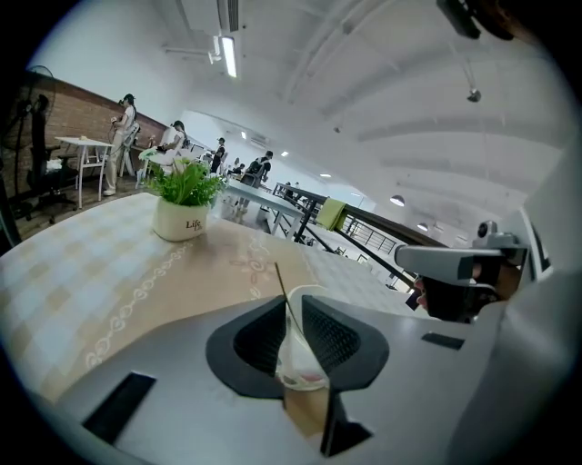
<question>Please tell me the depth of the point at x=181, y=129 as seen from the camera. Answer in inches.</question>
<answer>~81.2 in</answer>
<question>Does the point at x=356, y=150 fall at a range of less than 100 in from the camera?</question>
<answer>no</answer>
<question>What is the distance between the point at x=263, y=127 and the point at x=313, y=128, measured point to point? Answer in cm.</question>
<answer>~130.5 cm</answer>
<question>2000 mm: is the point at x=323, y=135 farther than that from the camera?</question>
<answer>yes</answer>
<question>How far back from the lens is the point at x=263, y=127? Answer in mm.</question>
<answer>~2978 mm</answer>
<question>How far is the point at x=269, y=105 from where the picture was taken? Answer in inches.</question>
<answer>~106.0 in</answer>
